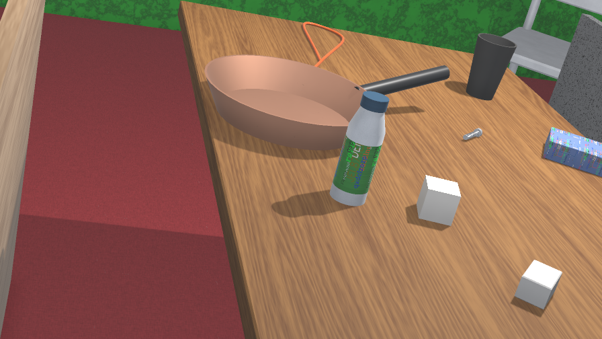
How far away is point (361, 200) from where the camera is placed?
40.24 inches

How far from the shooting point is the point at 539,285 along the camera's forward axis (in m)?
0.900

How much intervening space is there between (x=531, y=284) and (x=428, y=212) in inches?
6.48

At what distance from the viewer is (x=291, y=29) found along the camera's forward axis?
5.333 ft

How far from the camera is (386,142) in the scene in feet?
4.019

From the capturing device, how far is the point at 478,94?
1510mm

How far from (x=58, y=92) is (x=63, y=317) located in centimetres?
116.7

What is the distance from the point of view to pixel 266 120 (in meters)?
1.102

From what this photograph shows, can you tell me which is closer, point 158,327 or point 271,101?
point 271,101

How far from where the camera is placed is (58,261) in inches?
76.04

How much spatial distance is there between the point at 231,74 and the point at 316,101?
5.09 inches

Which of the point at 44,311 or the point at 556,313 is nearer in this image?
the point at 556,313

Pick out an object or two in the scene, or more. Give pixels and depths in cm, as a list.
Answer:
- bolt (474, 134): 131.6 cm
- block (538, 284): 90.0 cm
- bottle (360, 151): 99.1 cm

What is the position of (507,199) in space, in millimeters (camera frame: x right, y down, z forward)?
(262, 38, 1145)

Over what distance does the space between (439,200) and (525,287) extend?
15.7 cm

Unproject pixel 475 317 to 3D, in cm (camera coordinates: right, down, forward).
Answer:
(16.6, 14.1, 86.1)

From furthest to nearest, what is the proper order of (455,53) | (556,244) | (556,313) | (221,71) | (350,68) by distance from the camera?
(455,53) → (350,68) → (221,71) → (556,244) → (556,313)

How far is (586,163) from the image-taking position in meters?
1.305
